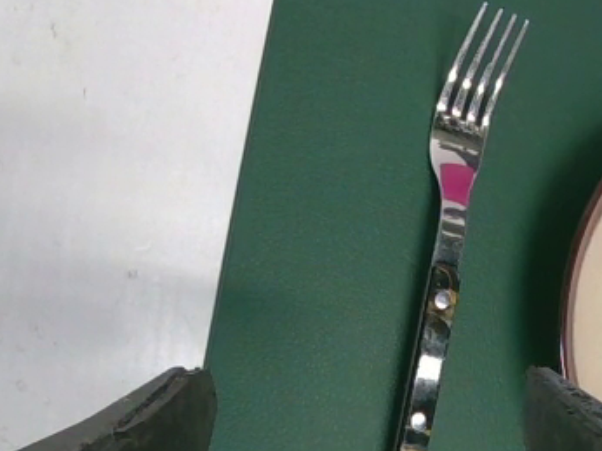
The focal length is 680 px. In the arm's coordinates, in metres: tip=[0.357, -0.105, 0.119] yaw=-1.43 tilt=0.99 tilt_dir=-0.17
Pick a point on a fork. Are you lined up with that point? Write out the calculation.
Fork: pixel (460, 126)
Spot straight below the gripper: (249, 361)
Offset right in the image ≈ 0.081 m
Offset up in the image ≈ 0.091 m
Image right, in the arm's axes = (cos(yaw), sin(yaw)) = (cos(-1.43), sin(-1.43)) = (0.140, -0.990)
Image up, in the arm's axes = (-sin(yaw), cos(yaw)) = (0.990, 0.140)
Move = offset right * image right + offset up * image up = 0.081 * (0.140, -0.990) + 0.091 * (0.990, 0.140) = (0.101, -0.067) m
New position = tip + move = (0.357, -0.105) + (0.101, -0.067) = (0.458, -0.172) m
Length of the move = sqrt(0.101^2 + (-0.067)^2) = 0.121 m
Lined up (within 0.02 m)? 0.121 >= 0.02, so no
